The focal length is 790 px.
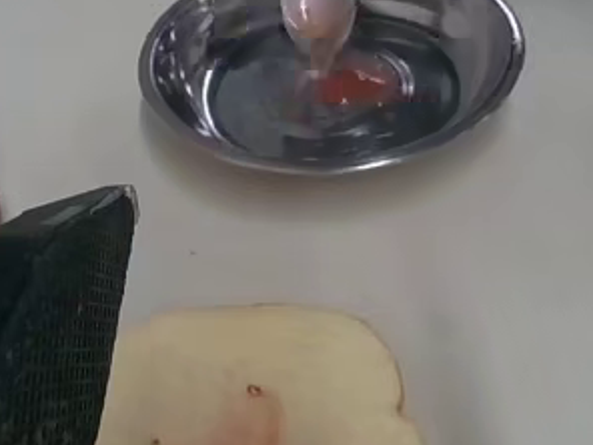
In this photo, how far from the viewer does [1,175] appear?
0.948 ft

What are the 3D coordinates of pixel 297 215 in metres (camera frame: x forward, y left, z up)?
(0.257, 0.000, 0.002)

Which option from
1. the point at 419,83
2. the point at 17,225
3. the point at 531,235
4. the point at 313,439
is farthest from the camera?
the point at 419,83

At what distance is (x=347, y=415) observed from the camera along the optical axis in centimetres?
19.2

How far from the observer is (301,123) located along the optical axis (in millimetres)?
283

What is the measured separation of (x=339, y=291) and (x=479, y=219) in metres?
0.051

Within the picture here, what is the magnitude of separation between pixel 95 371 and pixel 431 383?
13.8 cm

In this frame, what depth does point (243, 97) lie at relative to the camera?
0.295 meters

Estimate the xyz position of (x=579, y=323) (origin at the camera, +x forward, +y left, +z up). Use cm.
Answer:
(21.7, -7.8, -2.8)

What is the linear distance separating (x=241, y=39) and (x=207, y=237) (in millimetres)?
97

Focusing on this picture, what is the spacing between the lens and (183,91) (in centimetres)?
28.4

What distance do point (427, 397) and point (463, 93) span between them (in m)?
0.116

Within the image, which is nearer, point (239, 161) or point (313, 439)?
point (313, 439)

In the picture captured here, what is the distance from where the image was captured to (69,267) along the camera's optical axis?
0.080 metres

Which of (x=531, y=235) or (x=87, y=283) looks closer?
(x=87, y=283)

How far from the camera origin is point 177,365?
208 mm

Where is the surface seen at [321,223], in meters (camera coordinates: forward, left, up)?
(0.253, -0.008, 0.000)

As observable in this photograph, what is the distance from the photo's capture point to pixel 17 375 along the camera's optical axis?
0.224 ft

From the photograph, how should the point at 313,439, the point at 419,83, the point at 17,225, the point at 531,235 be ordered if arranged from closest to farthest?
the point at 17,225 < the point at 313,439 < the point at 531,235 < the point at 419,83

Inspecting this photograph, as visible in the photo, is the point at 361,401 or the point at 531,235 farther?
the point at 531,235

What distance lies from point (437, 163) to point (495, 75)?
0.037 m

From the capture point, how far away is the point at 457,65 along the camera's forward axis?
0.288 meters

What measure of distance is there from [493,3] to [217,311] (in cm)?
15.4
